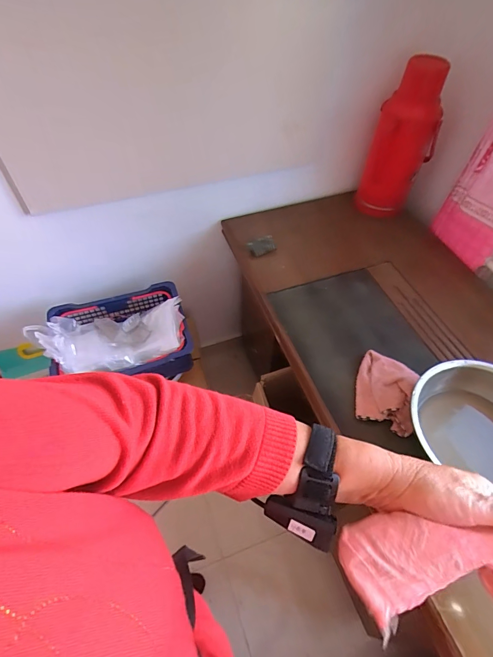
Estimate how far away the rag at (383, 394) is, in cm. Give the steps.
Edge pixels: (368, 350), (407, 437)
Real size ≈ 19.9 cm
Size in the image = √((407 - 368)² + (437 - 350)²) = 95 px
Focal length ≈ 360 px
Distance = focal length · real size / size in the image = 360 · 19.9 / 95 = 75.4 cm
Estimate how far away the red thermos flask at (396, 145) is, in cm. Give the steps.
Edge pixels: (430, 55), (381, 217)
Real size ≈ 46.0 cm
Size in the image = √((430 - 381)² + (217 - 55)²) = 169 px
Distance = focal length · real size / size in the image = 360 · 46.0 / 169 = 98.0 cm
